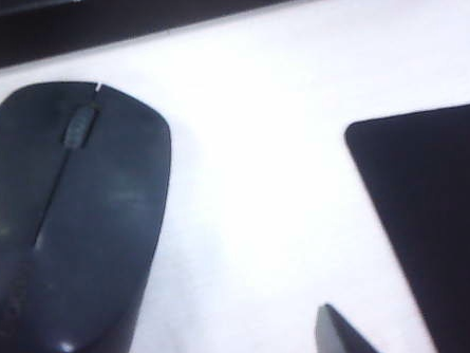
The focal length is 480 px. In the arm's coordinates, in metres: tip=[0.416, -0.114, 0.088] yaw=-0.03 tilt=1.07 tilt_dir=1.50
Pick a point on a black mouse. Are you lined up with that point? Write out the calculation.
Black mouse: at (49, 218)
Spot straight below the gripper: (130, 334)
Error right in the image ≈ -0.023 m
Error up in the image ≈ 0.025 m
Image right, in the arm's axes = (cos(yaw), sin(yaw)) = (cos(-0.03), sin(-0.03)) = (1.000, -0.030)
Image up, in the arm's axes = (-sin(yaw), cos(yaw)) = (0.030, 1.000)
Move = error right * image right + error up * image up = -0.023 * (1.000, -0.030) + 0.025 * (0.030, 1.000) = (-0.022, 0.026) m
Target = tip + move = (0.416, -0.114) + (-0.022, 0.026) = (0.394, -0.088) m
Distance to move = sqrt((-0.022)^2 + 0.026^2) = 0.034 m
Lined up (within 0.02 m)? 0.034 >= 0.02, so no
